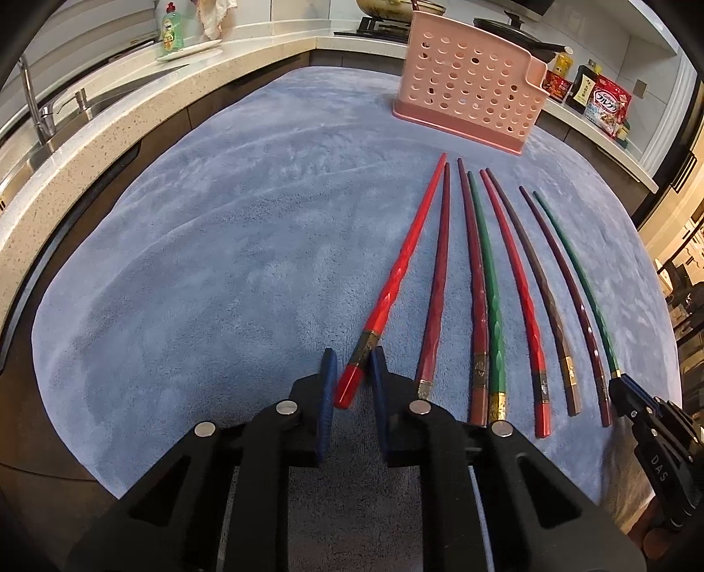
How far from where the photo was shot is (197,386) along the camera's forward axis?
10.7 cm

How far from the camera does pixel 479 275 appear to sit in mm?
158

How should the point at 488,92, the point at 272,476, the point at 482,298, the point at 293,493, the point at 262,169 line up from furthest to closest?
the point at 488,92 > the point at 262,169 > the point at 482,298 > the point at 293,493 > the point at 272,476

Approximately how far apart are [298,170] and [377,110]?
173 mm

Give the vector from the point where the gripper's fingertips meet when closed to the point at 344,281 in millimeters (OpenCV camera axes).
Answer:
(-4, -37, 16)

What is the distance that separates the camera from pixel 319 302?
5.45 inches

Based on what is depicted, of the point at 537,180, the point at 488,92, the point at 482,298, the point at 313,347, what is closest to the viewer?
the point at 313,347

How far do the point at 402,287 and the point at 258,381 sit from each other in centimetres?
9.0

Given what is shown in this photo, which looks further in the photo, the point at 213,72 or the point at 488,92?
the point at 213,72

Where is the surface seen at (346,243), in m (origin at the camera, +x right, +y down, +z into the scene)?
(-0.004, -0.026, 0.162)

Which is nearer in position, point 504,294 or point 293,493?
point 293,493

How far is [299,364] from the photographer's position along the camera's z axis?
12.0cm

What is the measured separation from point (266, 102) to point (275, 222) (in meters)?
0.23

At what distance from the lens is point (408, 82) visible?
0.803 ft

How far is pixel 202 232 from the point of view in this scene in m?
0.15

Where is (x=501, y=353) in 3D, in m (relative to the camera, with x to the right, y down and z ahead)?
(0.082, 0.037, 0.130)

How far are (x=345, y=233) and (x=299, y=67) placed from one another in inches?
24.88

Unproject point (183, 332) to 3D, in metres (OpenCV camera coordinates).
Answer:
(-0.088, 0.024, 0.120)

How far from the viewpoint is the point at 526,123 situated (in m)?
0.25

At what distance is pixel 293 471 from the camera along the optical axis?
0.09 meters

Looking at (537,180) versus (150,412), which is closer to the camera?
(150,412)

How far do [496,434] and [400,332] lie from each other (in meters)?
0.08

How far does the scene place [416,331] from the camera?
0.447 ft

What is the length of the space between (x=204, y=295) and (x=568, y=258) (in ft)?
0.93

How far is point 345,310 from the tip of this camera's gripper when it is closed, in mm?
23

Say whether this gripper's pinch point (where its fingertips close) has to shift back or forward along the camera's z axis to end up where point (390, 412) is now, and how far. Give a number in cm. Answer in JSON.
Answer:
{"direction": "back", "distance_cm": 5.2}

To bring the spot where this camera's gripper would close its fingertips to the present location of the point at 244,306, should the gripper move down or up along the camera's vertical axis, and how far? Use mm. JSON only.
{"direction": "up", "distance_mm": 24}
